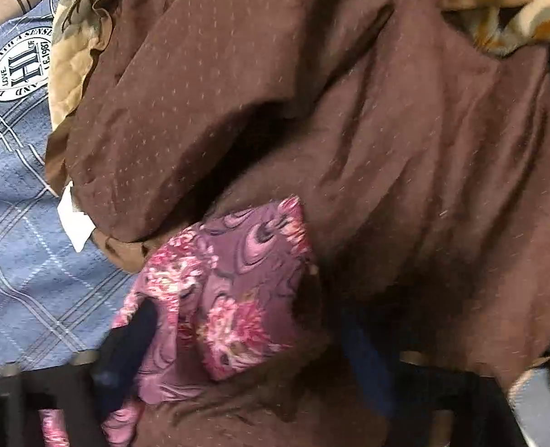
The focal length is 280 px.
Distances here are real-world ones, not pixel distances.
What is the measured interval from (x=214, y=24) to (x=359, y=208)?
0.112 m

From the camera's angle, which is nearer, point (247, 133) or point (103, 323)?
point (247, 133)

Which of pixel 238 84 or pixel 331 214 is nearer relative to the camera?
pixel 238 84

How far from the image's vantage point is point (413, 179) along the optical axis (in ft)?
0.420

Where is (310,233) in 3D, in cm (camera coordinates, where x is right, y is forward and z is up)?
(1.8, 14.2, -0.5)

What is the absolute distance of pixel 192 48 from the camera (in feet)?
0.359

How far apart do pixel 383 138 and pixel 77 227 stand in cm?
21.7

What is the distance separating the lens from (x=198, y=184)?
162 mm

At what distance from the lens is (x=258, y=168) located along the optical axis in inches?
6.06

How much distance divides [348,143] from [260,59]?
0.200 feet

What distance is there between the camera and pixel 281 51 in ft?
0.334

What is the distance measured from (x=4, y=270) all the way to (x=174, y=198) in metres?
0.266

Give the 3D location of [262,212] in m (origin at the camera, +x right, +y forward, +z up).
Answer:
(-0.007, 0.144, 0.006)

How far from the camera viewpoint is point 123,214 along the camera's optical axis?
0.502 feet

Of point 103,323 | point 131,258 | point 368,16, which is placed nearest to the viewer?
point 368,16

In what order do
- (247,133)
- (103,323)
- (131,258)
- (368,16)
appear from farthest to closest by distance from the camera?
(103,323) > (131,258) > (247,133) > (368,16)

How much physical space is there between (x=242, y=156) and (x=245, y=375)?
11.9 cm

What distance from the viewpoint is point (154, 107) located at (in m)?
0.122

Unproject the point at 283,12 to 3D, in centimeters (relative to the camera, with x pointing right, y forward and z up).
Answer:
(0.7, 9.5, 9.0)

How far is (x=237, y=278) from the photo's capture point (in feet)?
0.433

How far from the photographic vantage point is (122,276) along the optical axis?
0.920 feet

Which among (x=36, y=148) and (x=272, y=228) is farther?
(x=36, y=148)

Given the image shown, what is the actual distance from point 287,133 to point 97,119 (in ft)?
0.375
